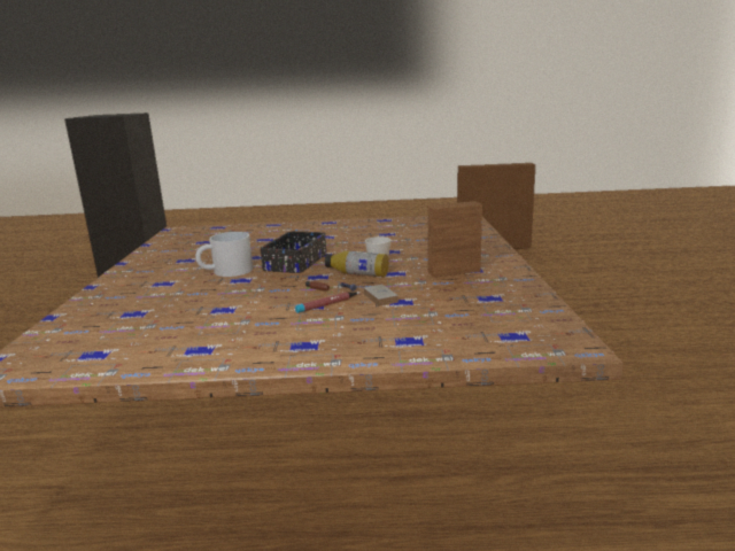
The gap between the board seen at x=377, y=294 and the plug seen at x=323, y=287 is 7 cm.
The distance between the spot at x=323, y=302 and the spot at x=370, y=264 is 17 cm.
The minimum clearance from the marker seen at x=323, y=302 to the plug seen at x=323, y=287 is 5 cm.
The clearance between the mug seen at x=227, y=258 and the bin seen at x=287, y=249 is 2 cm.
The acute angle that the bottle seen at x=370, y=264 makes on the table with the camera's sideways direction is 21 degrees.
